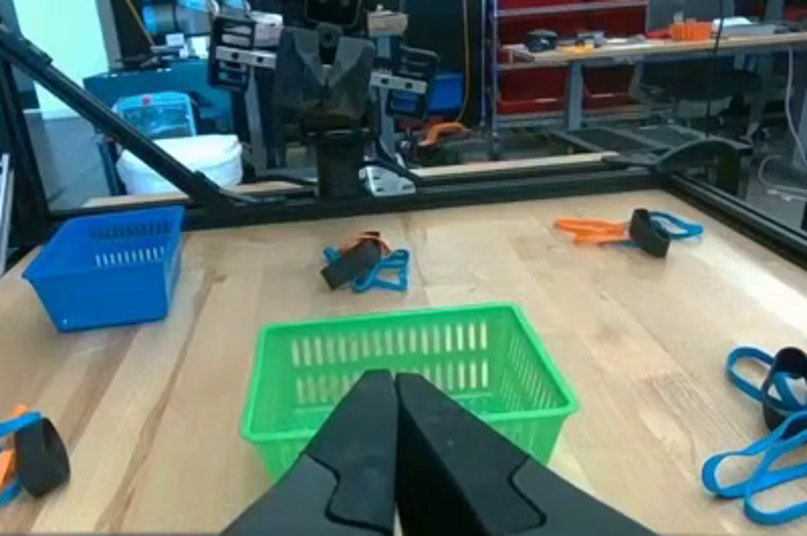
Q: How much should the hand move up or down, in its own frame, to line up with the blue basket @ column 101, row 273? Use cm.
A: 11.2 down
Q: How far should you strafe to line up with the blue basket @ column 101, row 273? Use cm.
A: 19.4 left
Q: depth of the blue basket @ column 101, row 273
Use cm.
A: 50.3
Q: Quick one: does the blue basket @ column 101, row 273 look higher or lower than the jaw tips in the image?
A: higher
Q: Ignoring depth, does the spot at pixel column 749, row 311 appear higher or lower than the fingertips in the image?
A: higher
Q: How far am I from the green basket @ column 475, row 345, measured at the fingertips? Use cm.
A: 28.7
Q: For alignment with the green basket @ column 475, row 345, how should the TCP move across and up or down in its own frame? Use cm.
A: 7.0 right; 11.4 down
